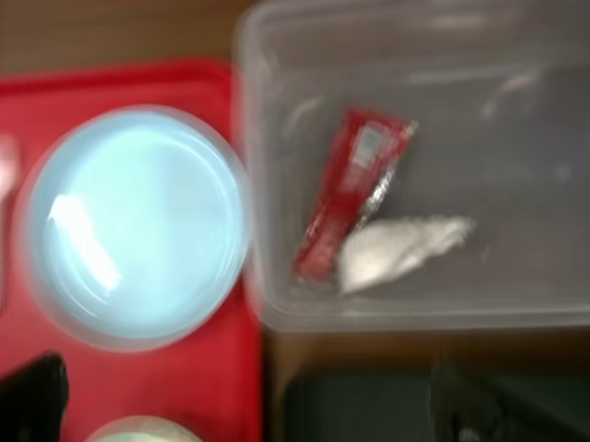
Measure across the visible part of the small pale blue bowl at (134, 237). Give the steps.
True span ≈ 19.5 cm
Edges: (127, 109), (142, 350)
Span in the image = √((142 - 127)² + (350 - 109)²) = 241 px
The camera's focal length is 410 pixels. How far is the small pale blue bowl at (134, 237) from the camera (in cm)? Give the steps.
Distance = focal length × true span / span in the image = 410 × 19.5 / 241 = 33.2 cm
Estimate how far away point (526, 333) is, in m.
0.285
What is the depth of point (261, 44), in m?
0.238
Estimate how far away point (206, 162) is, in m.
0.330
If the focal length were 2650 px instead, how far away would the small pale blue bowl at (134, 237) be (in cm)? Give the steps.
Distance = focal length × true span / span in the image = 2650 × 19.5 / 241 = 214.4 cm
